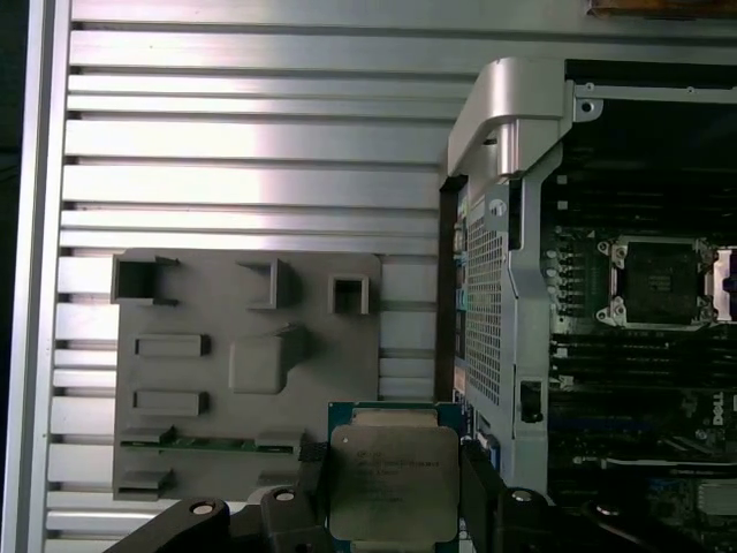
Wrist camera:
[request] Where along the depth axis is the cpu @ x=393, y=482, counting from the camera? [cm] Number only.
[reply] 15.0
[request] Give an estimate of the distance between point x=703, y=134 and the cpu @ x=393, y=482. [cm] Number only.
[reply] 28.2
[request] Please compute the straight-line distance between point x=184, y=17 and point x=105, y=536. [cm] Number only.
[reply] 45.2
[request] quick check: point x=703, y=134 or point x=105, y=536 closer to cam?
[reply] point x=703, y=134
